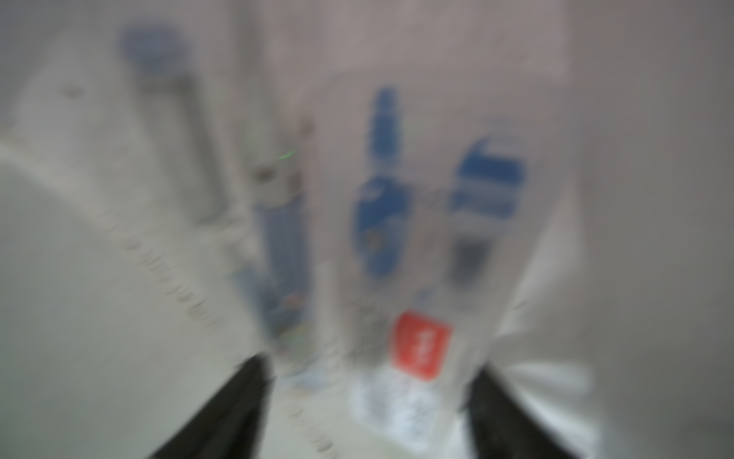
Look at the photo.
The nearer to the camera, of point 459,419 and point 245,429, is point 245,429.
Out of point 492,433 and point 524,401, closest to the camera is point 492,433.
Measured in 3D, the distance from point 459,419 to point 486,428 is 11 cm.
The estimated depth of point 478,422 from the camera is 8 cm.
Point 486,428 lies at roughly 8 cm from the camera.
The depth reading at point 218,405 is 7 cm.
